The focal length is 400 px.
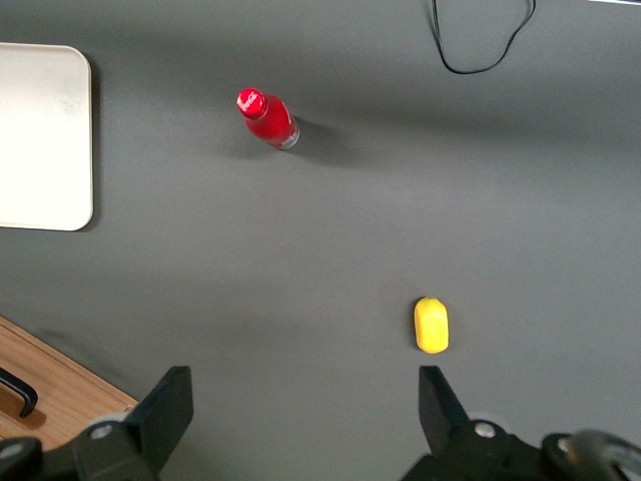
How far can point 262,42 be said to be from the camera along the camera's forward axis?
54.9 cm

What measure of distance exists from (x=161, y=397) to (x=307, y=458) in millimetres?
600

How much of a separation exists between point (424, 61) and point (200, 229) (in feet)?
1.299

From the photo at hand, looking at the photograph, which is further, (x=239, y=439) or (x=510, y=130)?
(x=239, y=439)

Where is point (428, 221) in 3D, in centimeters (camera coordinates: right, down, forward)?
(14.8, -2.2, 57.8)

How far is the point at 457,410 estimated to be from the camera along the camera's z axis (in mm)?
113

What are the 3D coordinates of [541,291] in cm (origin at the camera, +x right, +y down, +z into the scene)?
(31.7, 8.0, 59.0)

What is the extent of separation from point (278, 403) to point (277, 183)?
34.2 cm

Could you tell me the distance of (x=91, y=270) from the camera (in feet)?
1.967

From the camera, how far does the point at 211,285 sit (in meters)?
0.598

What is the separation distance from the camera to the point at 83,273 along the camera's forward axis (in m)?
0.601

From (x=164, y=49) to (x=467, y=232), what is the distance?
0.501m

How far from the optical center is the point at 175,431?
0.427 feet

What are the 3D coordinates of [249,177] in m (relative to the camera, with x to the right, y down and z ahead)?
(-0.111, -0.086, 0.574)

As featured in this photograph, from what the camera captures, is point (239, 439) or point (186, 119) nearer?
point (186, 119)

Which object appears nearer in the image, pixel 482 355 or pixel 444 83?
pixel 444 83

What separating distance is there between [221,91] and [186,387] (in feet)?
1.654

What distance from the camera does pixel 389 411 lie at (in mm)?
622

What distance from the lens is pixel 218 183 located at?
576 mm

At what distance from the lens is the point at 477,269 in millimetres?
587

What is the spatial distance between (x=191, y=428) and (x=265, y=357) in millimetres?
189
